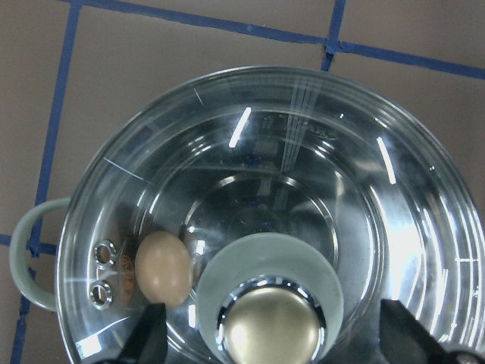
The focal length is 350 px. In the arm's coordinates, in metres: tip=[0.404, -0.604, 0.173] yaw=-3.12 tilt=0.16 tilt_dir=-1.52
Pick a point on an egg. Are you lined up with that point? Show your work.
Egg: at (162, 261)
Going straight down, the gripper lands at: (270, 308)
Gap right in the picture ≈ -0.072 m
Gap up in the picture ≈ 0.006 m
Picture right, in the arm's axes = (cos(yaw), sin(yaw)) = (cos(-3.12), sin(-3.12)) = (-1.000, -0.022)
Picture up, in the arm's axes = (-sin(yaw), cos(yaw)) = (0.022, -1.000)
Move = gap right × picture right + gap up × picture up = -0.072 × (-1.000, -0.022) + 0.006 × (0.022, -1.000) = (0.072, -0.004) m
Target = tip + move = (0.404, -0.604) + (0.072, -0.004) = (0.476, -0.608) m
Length of the move = √(0.072² + (-0.004)²) = 0.072 m
Lined up (within 0.02 m)? 0.072 ≥ 0.02, so no
